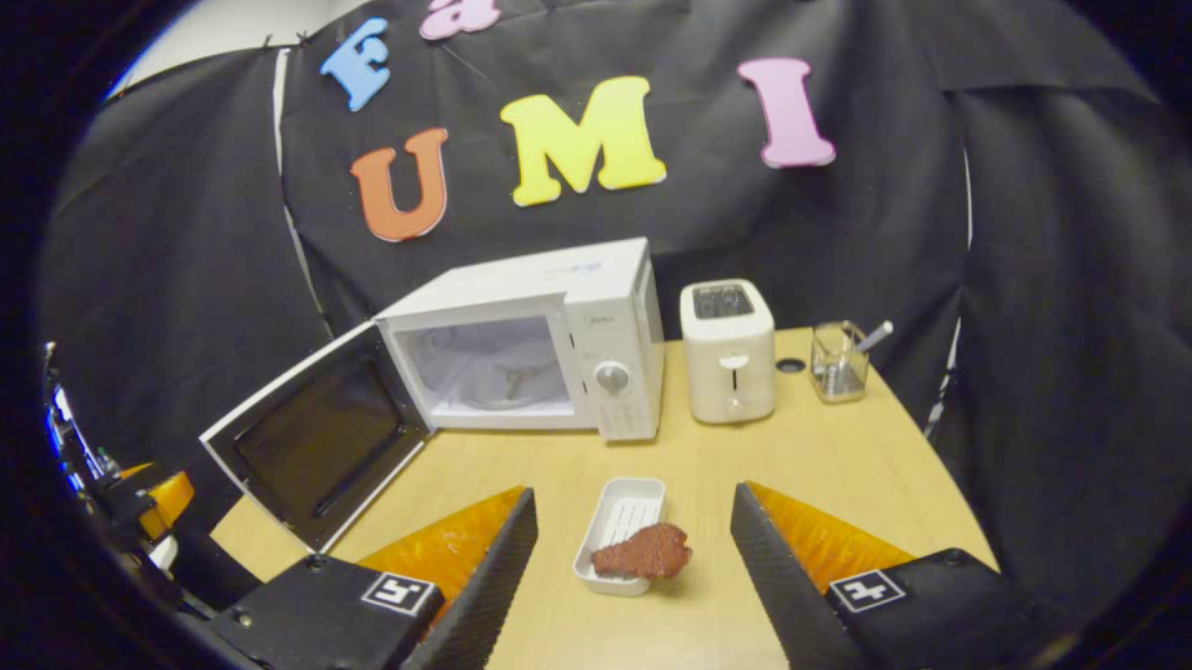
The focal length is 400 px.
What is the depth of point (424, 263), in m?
0.99
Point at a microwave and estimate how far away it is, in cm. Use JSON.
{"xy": [517, 346], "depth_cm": 79.0}
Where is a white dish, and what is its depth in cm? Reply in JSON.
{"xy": [629, 511], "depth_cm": 42.5}
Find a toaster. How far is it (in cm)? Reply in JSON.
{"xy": [729, 324], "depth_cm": 53.8}
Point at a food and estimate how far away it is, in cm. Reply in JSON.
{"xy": [650, 555], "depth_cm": 30.1}
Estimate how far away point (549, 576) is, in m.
0.36
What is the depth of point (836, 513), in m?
0.37
